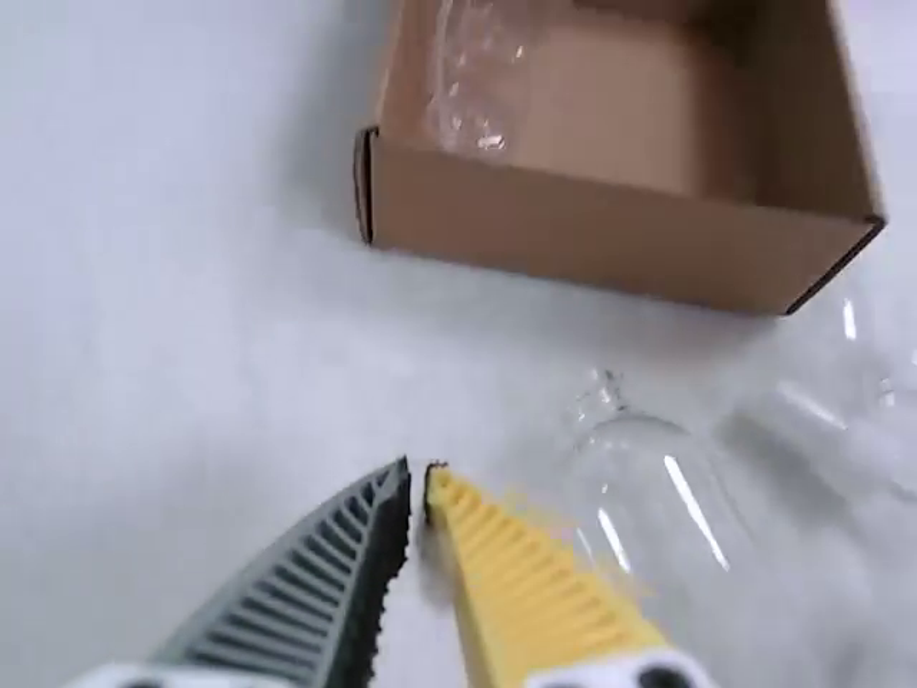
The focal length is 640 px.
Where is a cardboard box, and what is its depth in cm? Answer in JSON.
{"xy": [685, 164], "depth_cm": 25.4}
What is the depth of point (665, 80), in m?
0.27
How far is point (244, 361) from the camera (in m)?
0.20
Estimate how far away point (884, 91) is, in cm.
29.0
